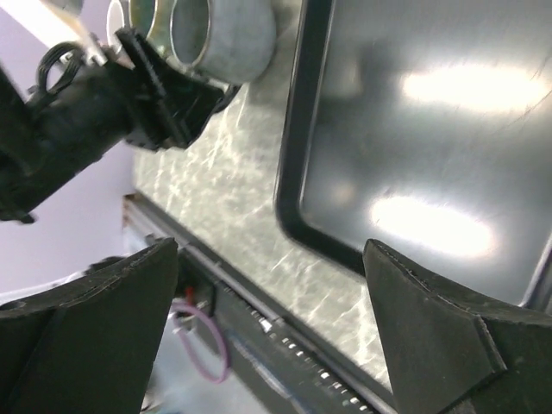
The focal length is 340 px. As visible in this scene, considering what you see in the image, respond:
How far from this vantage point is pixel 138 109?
0.263m

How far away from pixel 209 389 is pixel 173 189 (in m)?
0.340

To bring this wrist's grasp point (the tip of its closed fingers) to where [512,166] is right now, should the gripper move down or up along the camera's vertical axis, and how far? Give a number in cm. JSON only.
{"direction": "up", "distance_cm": 4.3}

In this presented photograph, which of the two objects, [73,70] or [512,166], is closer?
[512,166]

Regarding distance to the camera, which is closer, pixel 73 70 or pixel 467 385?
pixel 467 385

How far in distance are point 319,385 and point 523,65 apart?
1.115ft

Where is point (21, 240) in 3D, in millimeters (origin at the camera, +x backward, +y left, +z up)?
(-658, 512, -68)

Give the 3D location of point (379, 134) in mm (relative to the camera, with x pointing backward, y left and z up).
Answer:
(-281, -81, 58)

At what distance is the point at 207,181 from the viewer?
1.629 ft

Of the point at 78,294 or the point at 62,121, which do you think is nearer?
the point at 78,294

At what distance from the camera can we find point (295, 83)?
31.5 centimetres

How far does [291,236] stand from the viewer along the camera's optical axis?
0.341 m

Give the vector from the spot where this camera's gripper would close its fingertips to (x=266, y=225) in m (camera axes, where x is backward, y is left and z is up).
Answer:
(-0.256, 0.013, -0.006)

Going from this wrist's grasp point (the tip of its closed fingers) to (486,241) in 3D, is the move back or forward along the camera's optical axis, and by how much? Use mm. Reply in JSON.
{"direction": "forward", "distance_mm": 80}

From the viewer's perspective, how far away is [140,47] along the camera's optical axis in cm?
24.0

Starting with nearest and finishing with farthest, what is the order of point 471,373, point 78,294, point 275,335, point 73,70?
point 471,373
point 78,294
point 73,70
point 275,335

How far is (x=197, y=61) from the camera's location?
318 mm

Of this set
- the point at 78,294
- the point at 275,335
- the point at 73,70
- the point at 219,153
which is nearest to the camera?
the point at 78,294

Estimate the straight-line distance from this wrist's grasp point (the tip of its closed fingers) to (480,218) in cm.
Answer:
16.4

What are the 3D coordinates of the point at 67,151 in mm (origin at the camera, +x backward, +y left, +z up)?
(-235, 150, 38)

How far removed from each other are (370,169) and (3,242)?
2.324 feet

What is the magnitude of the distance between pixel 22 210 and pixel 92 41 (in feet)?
0.429

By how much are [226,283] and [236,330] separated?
67 millimetres

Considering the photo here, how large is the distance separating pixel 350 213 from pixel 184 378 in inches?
20.20

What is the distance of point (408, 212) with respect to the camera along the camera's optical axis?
0.270 m

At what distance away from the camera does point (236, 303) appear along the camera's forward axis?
1.534ft

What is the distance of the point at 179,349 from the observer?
0.630m
